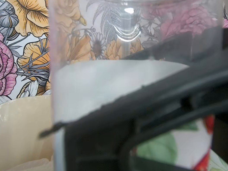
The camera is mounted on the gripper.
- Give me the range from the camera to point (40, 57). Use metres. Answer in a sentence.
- Measured from the camera, point (40, 57) is 0.558m away.
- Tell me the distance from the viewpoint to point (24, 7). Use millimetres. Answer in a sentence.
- From where the picture was taken, point (24, 7) is about 481mm away.
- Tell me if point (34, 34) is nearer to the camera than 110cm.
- yes
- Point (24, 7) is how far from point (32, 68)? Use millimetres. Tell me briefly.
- Straight-line distance, point (32, 68) to point (24, 7): 187mm.
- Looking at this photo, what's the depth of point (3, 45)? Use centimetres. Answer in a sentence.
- Relative to the camera, point (3, 45) sits at a depth of 47.3cm.
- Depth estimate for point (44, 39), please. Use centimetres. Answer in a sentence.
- The camera sees point (44, 39) at a depth of 55.2cm.
